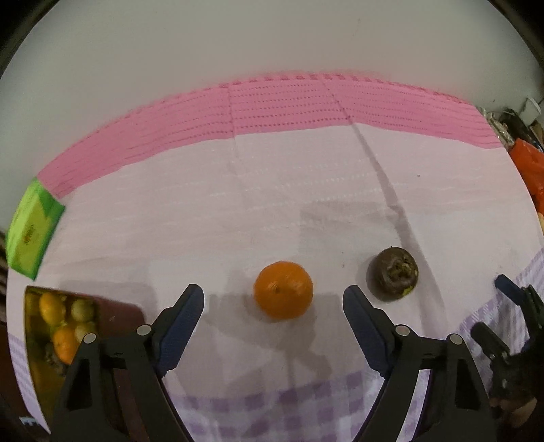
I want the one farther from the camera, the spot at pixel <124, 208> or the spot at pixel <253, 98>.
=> The spot at pixel <253, 98>.
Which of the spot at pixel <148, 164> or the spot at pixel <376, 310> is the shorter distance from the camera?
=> The spot at pixel <376, 310>.
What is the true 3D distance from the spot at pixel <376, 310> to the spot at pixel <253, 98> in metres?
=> 0.283 metres.
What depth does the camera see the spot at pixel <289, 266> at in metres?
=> 0.128 metres.
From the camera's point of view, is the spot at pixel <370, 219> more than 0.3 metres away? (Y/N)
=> N.
